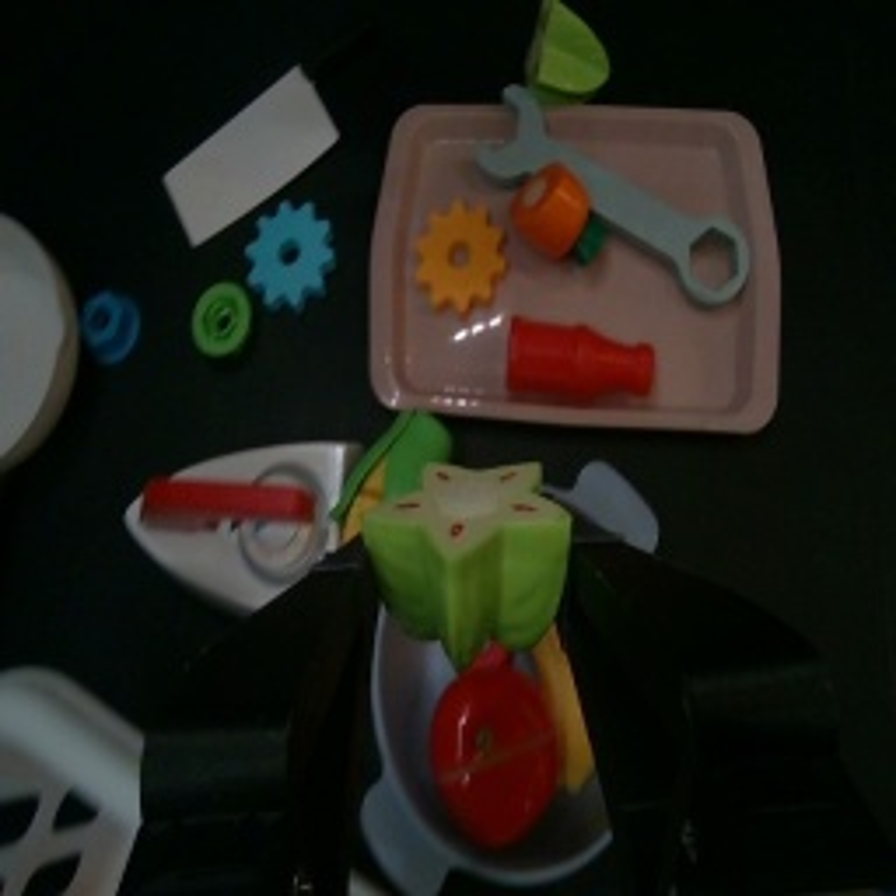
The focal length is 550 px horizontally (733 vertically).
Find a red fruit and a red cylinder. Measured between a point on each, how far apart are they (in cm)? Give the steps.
Red fruit: at (491, 754), depth ≈ 21.1 cm
Red cylinder: at (582, 358), depth ≈ 27.5 cm
Gap in the image plane ≈ 13.3 cm
Depth gap = 27.5 − 21.1 = 6.4 cm
Distance = √(gap in the image plane² + depth gap²) = √(13.3² + 6.4²) = 14.8 cm
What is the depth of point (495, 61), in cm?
34.7
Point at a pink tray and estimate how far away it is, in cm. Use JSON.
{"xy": [719, 369], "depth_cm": 29.5}
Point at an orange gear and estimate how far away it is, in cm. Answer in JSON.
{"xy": [460, 253], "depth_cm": 31.5}
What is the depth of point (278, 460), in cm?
27.7
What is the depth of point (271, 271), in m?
0.323
